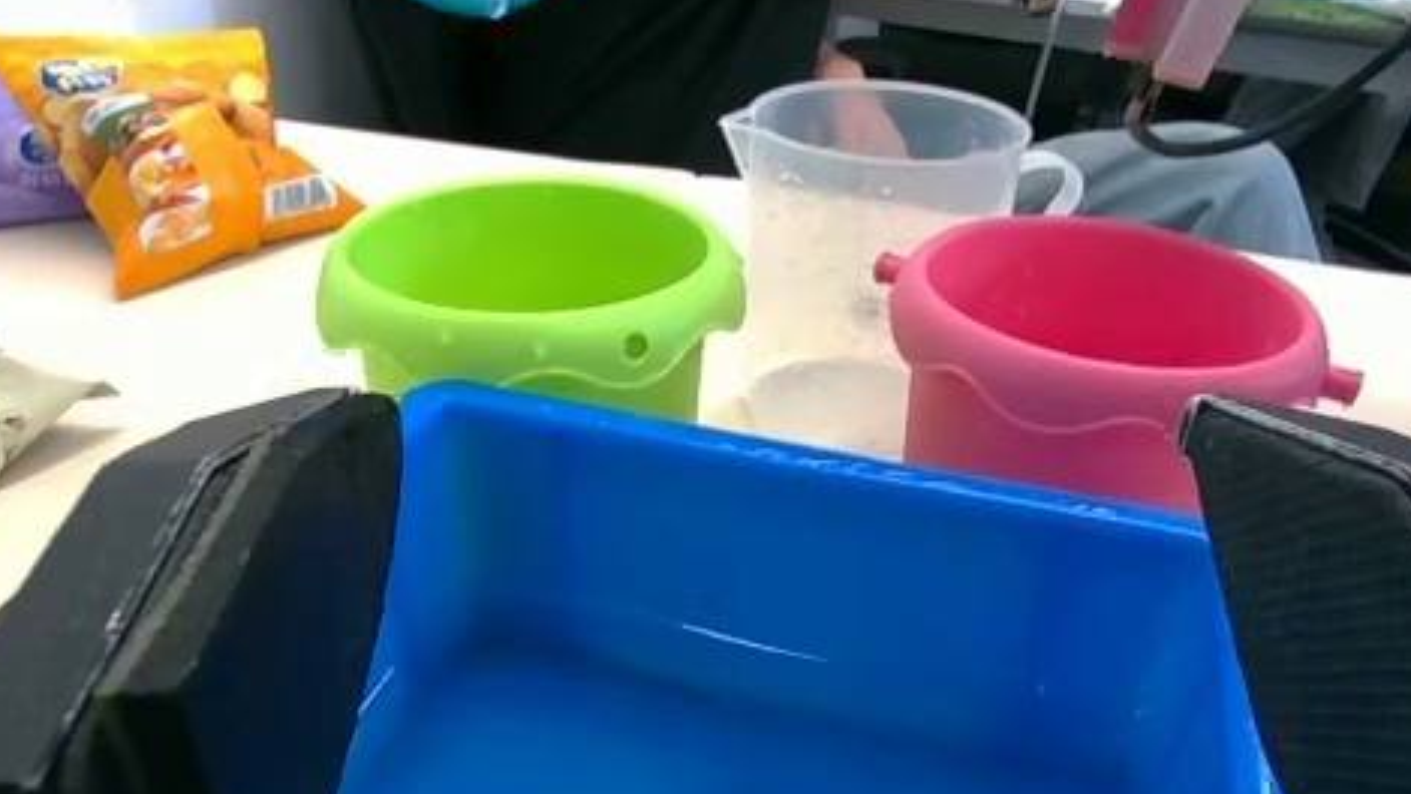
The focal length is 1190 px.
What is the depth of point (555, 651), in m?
0.29
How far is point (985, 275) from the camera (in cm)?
34.3
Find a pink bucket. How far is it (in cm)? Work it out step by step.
Position in the image: (1063, 401)
Opposite edges: (891, 321), (1348, 400)
Size in the image = sqrt((1348 - 891)**2 + (400 - 321)**2) = 464 px
Physical size ~ 11.5 cm
Depth = focal length * physical size / size in the image = 1190 * 11.5 / 464 = 29.5 cm
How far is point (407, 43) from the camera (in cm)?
88.4
